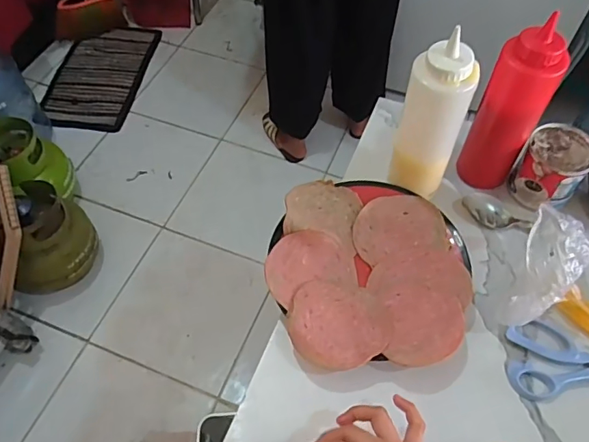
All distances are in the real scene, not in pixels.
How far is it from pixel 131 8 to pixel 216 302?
1441 millimetres

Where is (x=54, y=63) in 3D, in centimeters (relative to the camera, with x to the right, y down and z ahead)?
(-98.4, -64.4, 204.0)

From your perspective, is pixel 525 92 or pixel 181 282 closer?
pixel 525 92

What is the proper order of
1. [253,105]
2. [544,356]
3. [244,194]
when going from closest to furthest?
[544,356] → [244,194] → [253,105]

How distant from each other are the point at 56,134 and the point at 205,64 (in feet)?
2.046

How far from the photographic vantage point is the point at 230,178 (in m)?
1.621

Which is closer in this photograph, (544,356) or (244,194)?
(544,356)

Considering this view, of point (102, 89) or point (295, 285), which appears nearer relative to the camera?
point (295, 285)

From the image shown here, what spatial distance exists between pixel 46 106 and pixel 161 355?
1.106 metres

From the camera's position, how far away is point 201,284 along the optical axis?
1.425 meters

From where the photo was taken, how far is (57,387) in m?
1.336

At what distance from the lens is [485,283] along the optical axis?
553mm

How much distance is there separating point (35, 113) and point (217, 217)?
777 mm

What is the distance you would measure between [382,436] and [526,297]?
0.646ft

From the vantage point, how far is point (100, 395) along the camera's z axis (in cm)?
132.3

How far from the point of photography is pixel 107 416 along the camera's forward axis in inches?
51.04

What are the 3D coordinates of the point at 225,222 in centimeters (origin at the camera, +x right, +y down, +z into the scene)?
(-21.5, 0.3, 154.3)

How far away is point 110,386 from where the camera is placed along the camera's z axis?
1334 millimetres

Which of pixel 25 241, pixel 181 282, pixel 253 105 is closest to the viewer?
pixel 25 241

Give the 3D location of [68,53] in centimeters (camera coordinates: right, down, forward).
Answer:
(-93.9, -69.9, 207.0)

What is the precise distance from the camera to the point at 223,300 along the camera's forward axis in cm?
141.0

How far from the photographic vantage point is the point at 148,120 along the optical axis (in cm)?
187.2

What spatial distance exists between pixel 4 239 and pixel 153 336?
456 mm
